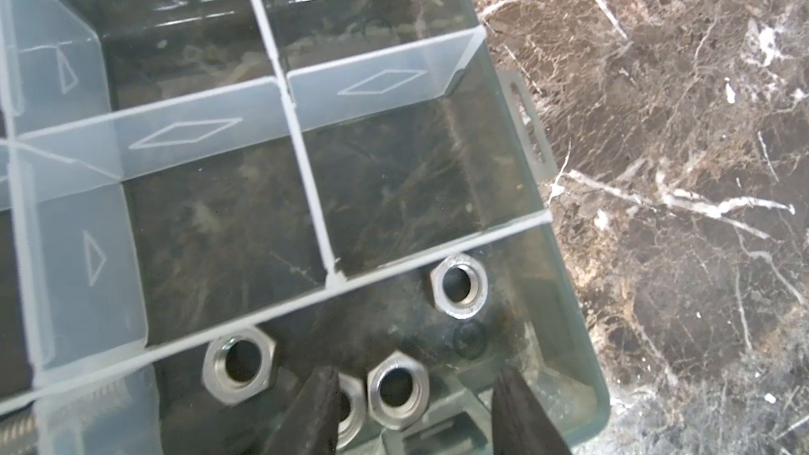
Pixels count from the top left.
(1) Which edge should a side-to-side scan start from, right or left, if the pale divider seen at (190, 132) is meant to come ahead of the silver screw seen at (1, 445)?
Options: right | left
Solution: right
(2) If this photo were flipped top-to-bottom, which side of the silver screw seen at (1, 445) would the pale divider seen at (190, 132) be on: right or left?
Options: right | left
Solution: right
